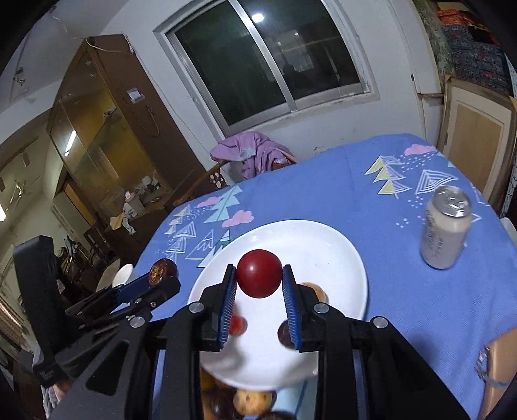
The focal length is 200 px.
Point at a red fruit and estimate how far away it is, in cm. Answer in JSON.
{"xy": [259, 268], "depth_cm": 11.4}
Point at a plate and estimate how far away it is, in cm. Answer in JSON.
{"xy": [254, 361], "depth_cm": 20.2}
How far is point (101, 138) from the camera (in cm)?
102.4
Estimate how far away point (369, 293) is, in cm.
21.0
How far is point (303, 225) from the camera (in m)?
0.309
